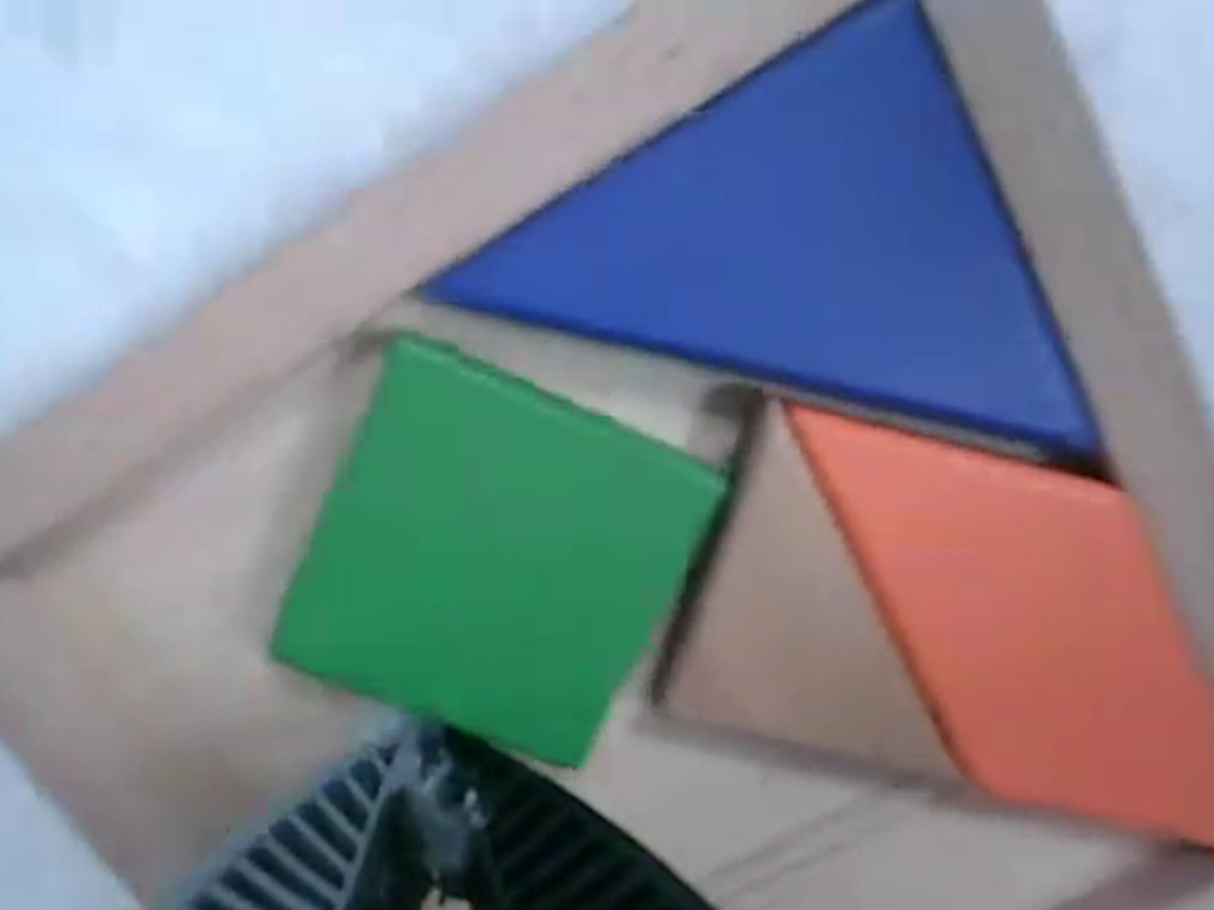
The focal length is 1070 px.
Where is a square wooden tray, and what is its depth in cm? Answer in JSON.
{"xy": [96, 452], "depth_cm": 10.9}
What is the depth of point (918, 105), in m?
0.10
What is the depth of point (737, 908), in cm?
13.0
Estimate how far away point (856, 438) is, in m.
0.10
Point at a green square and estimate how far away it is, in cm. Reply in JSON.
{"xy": [497, 547], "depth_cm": 10.8}
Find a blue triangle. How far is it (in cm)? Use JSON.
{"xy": [806, 234], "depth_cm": 9.9}
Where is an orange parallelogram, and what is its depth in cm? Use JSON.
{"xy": [1032, 628], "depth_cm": 11.0}
